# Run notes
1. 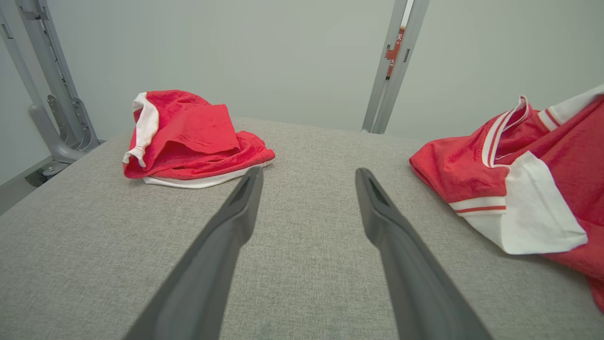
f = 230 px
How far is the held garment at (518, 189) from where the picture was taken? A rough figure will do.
24cm
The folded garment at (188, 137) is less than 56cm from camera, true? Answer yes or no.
Yes
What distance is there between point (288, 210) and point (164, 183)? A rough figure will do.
15cm
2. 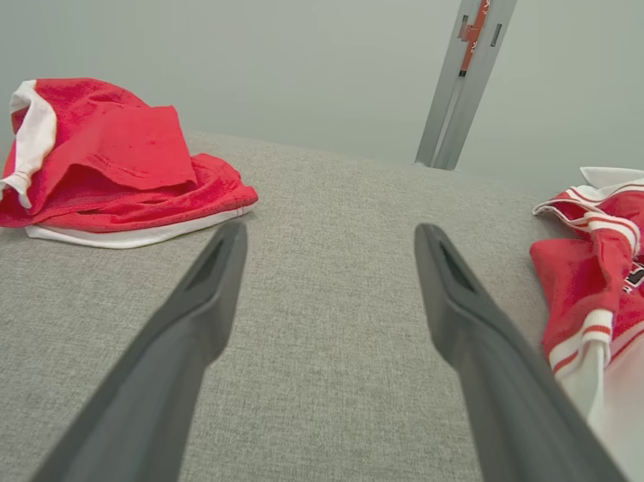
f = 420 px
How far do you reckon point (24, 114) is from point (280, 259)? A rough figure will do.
25cm
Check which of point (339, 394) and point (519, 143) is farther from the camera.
Point (519, 143)
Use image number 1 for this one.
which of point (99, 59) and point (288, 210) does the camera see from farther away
Point (99, 59)
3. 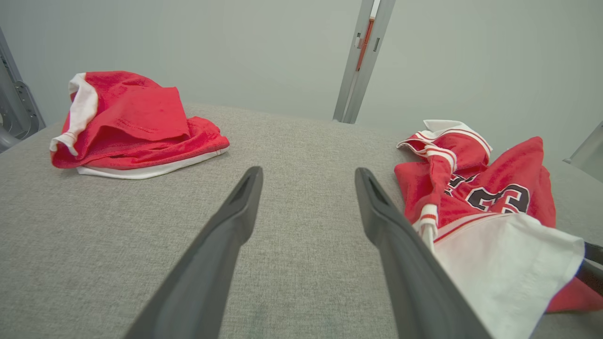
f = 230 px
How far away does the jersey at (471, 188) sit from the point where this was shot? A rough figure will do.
29cm
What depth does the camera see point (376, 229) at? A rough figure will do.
8cm
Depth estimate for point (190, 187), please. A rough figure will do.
24cm
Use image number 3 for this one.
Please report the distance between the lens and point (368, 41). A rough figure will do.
63cm
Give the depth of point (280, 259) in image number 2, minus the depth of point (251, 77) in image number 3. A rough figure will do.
-40cm
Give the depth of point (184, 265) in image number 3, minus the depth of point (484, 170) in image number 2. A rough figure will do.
-73cm
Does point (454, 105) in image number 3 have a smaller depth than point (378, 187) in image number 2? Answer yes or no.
No
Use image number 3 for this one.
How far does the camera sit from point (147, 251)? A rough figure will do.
18cm
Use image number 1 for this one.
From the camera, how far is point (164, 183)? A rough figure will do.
26cm
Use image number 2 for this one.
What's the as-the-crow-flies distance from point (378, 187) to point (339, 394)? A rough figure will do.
23cm
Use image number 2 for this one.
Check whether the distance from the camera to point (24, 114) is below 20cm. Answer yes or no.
No
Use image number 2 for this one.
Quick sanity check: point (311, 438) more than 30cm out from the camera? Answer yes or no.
No
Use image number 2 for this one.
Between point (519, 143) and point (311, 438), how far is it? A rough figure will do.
71cm
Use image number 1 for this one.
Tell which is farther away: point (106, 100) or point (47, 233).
Point (106, 100)
